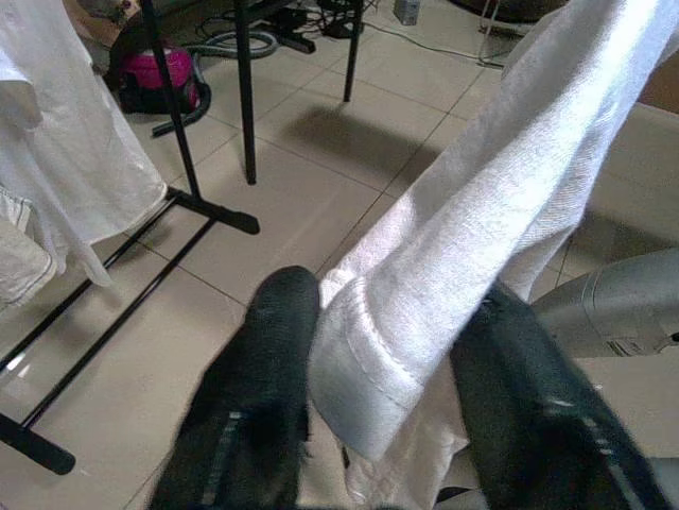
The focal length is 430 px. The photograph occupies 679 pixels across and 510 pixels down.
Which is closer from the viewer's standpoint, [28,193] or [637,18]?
[637,18]

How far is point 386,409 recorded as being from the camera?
7.3 cm

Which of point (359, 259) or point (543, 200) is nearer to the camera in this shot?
point (543, 200)

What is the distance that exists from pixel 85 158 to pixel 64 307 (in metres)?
0.415

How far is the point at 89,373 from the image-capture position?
851 millimetres

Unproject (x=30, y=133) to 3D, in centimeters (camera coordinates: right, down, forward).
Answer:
(-42.9, -16.7, 59.0)

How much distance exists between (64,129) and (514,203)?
28.65 inches

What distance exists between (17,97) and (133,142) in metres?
0.247

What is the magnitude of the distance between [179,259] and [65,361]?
0.312 m

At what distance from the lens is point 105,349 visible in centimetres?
88.2

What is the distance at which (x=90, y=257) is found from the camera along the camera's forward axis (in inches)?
30.92

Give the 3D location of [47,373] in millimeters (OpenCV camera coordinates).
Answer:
(-591, 238, 860)

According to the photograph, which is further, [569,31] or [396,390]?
[569,31]

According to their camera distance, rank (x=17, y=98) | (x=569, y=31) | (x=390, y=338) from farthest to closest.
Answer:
(x=17, y=98) > (x=569, y=31) > (x=390, y=338)

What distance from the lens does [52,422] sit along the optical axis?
798 mm

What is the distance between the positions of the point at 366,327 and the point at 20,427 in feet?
3.224

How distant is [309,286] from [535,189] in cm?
4.3

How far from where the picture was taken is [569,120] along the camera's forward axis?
78 mm

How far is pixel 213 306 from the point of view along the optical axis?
3.104 feet

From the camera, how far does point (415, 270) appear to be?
7.2 centimetres

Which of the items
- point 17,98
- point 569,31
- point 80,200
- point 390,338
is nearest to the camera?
point 390,338

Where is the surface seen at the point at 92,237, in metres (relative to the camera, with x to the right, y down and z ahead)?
(-0.446, -0.031, 0.768)

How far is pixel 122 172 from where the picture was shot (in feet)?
2.478
